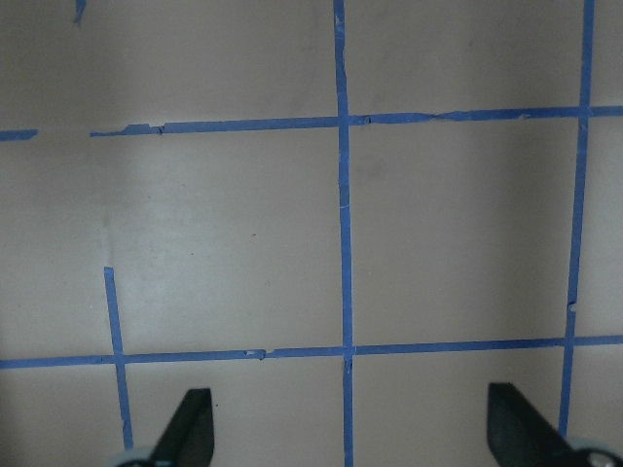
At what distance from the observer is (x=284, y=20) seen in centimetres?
42.9

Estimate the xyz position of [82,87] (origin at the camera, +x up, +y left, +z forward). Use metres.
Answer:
(0.140, 0.229, 0.437)

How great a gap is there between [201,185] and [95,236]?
0.122 meters

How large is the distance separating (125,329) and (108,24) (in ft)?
1.005

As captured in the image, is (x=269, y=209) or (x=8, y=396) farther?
(x=8, y=396)

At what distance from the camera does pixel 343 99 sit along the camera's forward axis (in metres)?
0.442

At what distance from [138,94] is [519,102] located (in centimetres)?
37.4

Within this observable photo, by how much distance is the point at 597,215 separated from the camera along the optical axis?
0.464 m

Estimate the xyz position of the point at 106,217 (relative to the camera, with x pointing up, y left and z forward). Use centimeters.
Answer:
(1.3, 21.5, 45.9)

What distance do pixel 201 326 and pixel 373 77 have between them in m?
0.311

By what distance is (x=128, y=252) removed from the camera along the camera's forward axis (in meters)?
0.465

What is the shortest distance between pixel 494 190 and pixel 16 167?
1.583 ft

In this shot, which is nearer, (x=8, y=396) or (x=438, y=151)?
(x=438, y=151)

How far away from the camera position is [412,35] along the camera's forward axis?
43.3cm

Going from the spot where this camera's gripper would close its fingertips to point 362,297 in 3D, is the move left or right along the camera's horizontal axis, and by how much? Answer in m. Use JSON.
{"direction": "right", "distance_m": 0.037}

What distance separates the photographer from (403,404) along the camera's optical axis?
0.498 meters

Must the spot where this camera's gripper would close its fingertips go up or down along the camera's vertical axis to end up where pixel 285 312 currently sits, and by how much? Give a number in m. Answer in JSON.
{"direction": "down", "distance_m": 0.027}

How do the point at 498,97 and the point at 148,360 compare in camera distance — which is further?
the point at 148,360

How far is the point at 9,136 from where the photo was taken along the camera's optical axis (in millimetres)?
444

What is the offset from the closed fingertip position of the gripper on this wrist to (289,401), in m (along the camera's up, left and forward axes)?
(-0.128, 0.041, 0.336)

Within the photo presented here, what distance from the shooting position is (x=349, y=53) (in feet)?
1.426

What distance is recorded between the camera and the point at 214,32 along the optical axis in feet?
1.411

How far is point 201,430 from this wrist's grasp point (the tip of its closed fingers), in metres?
0.053

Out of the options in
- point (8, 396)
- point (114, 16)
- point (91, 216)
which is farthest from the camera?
point (8, 396)

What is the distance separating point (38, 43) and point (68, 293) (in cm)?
25.0

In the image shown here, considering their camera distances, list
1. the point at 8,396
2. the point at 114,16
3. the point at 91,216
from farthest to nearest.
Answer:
the point at 8,396
the point at 91,216
the point at 114,16

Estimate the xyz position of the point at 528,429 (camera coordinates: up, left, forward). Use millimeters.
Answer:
(-53, -56, 119)
